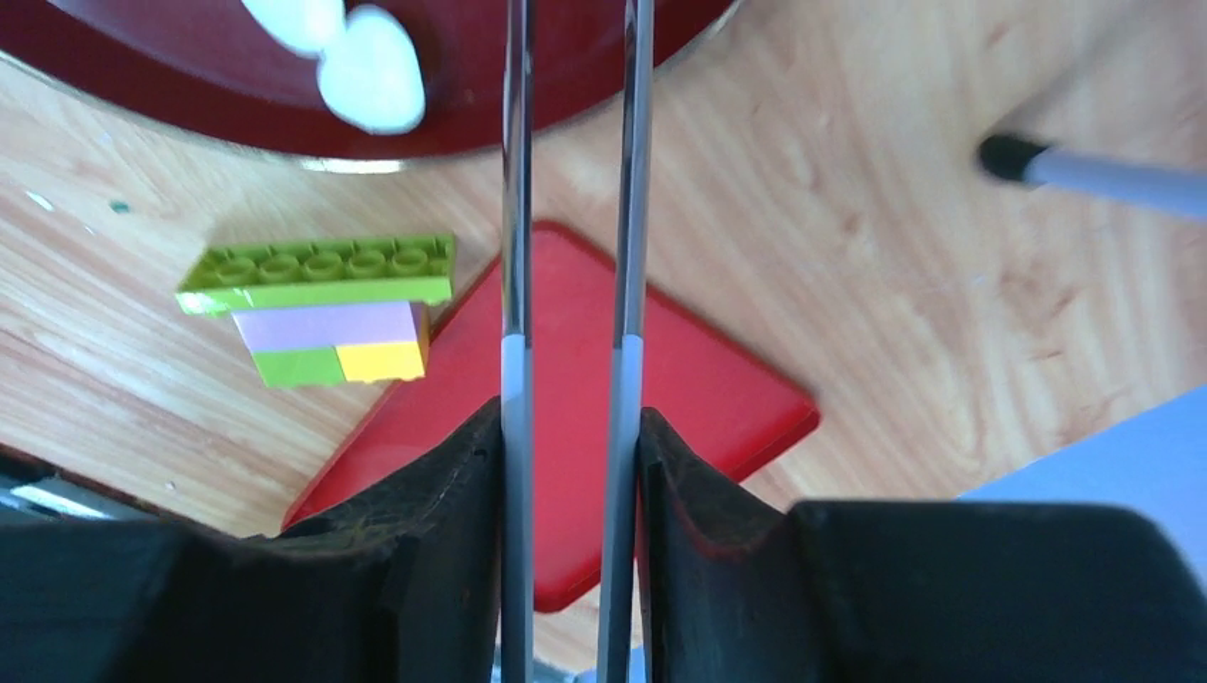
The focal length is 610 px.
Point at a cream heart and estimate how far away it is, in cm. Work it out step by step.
Position in the image: (370, 78)
Edge pixels: (346, 120), (407, 36)
Size in the image = sqrt((407 - 346)^2 + (120 - 36)^2) = 104 px
True size ≈ 3.2 cm
Distance = focal length * true size / size in the image = 610 * 3.2 / 104 = 18.8 cm
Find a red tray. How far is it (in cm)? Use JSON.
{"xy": [735, 406], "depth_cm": 33.4}
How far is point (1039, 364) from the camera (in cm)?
34.4
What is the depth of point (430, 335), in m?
0.272
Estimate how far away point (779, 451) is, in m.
0.351
